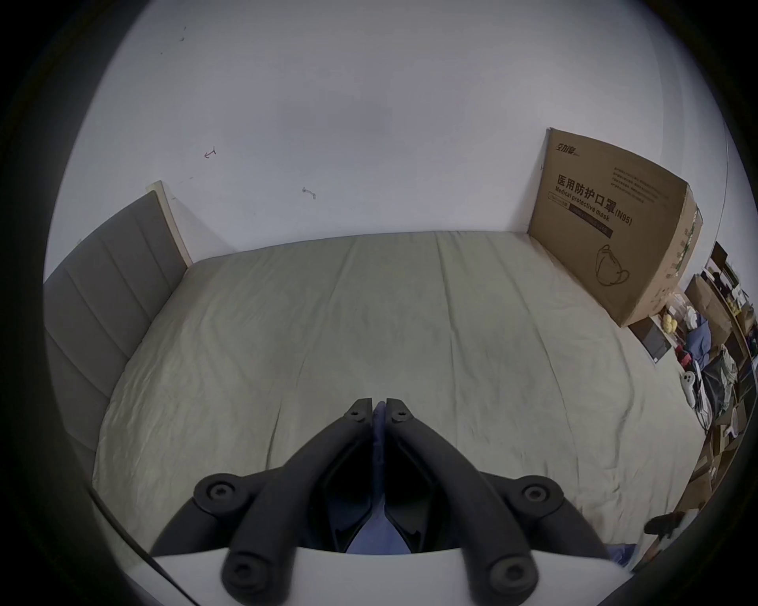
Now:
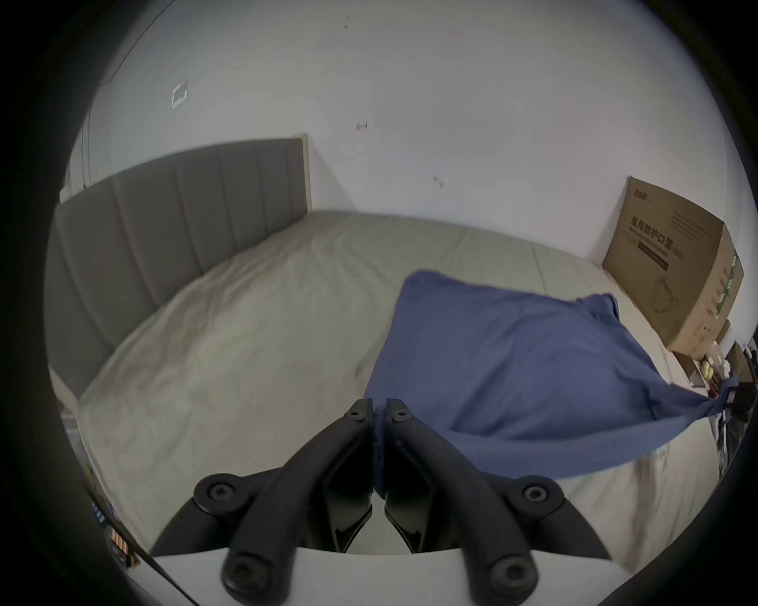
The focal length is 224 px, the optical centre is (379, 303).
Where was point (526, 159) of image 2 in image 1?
[413, 137]
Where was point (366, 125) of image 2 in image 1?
[215, 151]
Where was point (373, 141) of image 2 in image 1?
[226, 168]
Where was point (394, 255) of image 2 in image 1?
[259, 328]
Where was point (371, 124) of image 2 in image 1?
[220, 149]
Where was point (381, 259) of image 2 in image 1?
[244, 340]
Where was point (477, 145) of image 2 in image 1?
[346, 136]
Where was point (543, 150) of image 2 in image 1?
[433, 120]
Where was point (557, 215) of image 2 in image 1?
[464, 192]
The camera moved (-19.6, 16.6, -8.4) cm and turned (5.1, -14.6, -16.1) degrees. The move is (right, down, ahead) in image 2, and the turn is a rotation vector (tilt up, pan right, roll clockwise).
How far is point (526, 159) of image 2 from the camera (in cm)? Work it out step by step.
Same point in image 1: (413, 137)
Lens distortion: too large to triangulate
Estimated depth ≈ 65.1 cm
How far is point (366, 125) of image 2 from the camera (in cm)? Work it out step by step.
Same point in image 1: (215, 151)
Lens distortion: too large to triangulate
Estimated depth ≈ 74.1 cm
